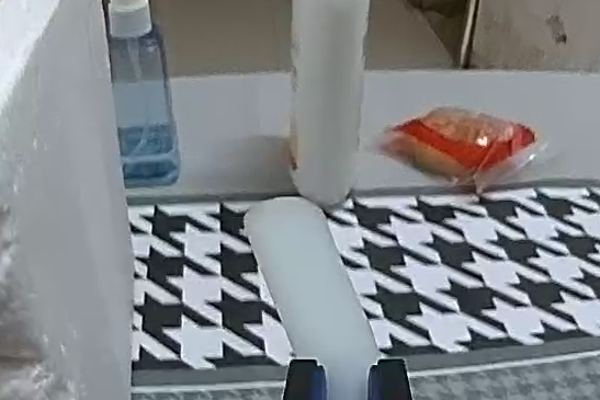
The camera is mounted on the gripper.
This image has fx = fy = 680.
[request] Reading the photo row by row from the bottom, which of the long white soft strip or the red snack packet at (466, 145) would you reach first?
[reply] the long white soft strip
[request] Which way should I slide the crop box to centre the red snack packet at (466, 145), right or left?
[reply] right
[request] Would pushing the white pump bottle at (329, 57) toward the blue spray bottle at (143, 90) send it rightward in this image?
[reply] no
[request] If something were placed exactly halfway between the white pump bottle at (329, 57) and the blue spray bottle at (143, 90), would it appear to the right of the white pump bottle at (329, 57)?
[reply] no
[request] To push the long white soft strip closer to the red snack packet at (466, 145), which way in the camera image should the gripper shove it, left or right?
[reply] right
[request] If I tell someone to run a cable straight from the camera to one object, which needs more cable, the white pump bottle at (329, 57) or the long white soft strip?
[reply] the white pump bottle
